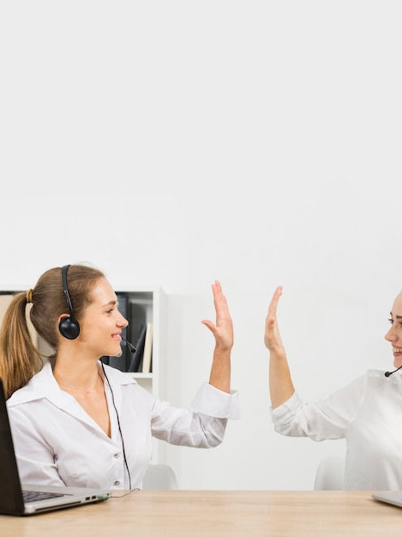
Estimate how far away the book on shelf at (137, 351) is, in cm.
357.0
